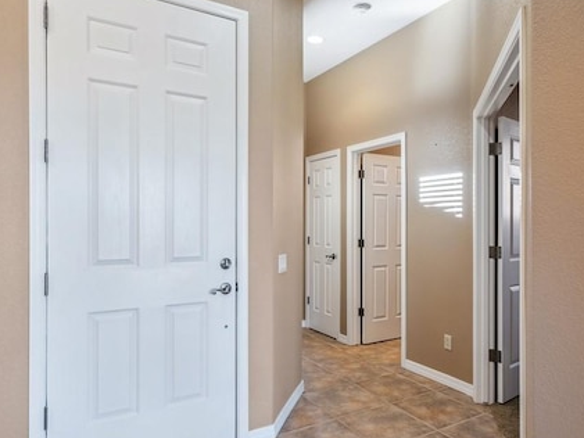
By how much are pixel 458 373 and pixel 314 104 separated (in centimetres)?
330

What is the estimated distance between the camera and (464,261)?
3.12 meters

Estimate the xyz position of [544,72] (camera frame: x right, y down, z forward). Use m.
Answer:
(0.88, -0.51, 1.43)

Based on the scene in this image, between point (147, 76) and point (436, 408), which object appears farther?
point (436, 408)

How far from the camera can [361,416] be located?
9.09 ft

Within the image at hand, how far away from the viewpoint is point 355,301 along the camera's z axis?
439 cm

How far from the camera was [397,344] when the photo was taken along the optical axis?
4.43 meters

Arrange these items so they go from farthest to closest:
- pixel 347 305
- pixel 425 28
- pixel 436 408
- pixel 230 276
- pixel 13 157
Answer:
pixel 347 305, pixel 425 28, pixel 436 408, pixel 230 276, pixel 13 157

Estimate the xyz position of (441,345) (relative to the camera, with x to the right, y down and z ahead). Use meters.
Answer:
(1.20, 1.01, 3.33)

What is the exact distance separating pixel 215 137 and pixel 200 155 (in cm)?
13

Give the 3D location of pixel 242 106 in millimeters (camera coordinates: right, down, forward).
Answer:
(-266, -623, 2385)

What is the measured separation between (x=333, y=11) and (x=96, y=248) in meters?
2.63

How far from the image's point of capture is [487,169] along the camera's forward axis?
9.53 feet

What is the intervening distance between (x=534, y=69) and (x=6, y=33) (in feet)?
6.96

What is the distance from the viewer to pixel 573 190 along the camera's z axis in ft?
4.39

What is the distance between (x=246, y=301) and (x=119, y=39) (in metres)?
1.46

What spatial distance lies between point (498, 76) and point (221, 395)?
224cm

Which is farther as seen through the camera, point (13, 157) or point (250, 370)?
point (250, 370)

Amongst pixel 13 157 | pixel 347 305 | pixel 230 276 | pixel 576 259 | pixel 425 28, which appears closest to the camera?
pixel 576 259

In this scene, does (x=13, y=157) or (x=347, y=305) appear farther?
(x=347, y=305)

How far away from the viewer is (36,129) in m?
1.96

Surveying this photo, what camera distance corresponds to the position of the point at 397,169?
468 cm

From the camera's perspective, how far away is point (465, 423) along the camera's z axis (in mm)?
2624
